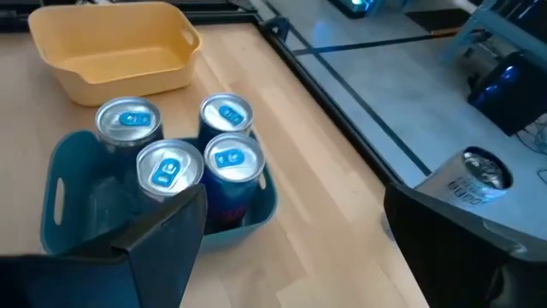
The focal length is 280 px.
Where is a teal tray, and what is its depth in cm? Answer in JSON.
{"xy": [97, 202], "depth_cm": 31.6}
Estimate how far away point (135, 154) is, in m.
0.236
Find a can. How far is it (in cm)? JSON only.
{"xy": [472, 180], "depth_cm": 27.6}
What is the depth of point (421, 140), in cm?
194.6
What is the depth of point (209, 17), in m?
0.605
